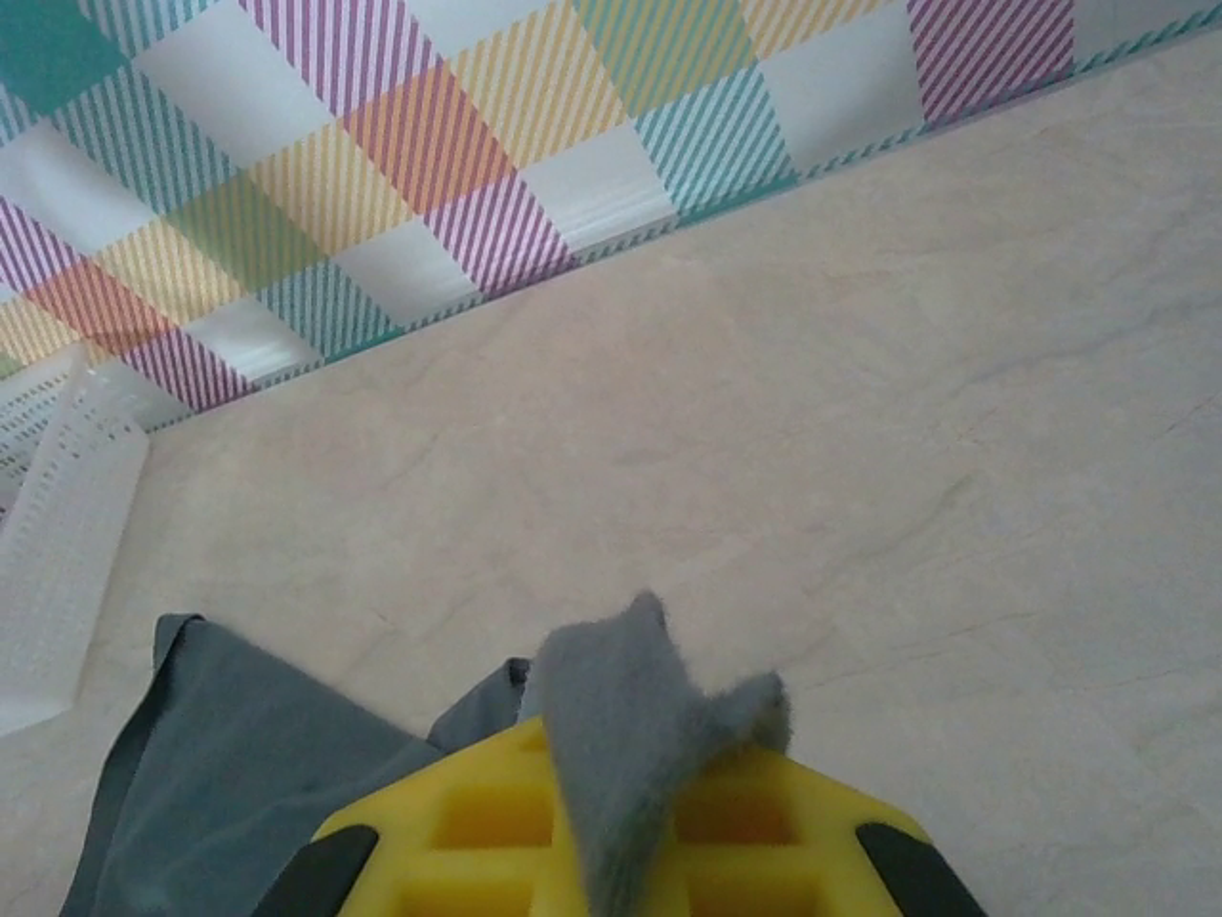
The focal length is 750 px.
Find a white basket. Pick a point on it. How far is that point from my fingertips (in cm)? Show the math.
Where the fingertips would meet: at (614, 744), depth ≈ 9.3 cm
White basket: at (73, 449), depth ≈ 61.9 cm
Forward = object depth − fingertip depth = 61.9 − 9.3 = 52.6 cm
Right of the fingertips ≈ -44.2 cm
Down from the fingertips ≈ -4.4 cm
Straight-line distance = √(forward² + right² + down²) = √(52.6² + (-44.2)² + (-4.4)²) = 68.8 cm
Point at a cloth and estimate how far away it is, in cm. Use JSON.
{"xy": [239, 753], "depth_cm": 45.8}
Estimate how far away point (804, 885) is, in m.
0.058
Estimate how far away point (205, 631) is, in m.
0.537
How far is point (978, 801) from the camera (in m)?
0.286
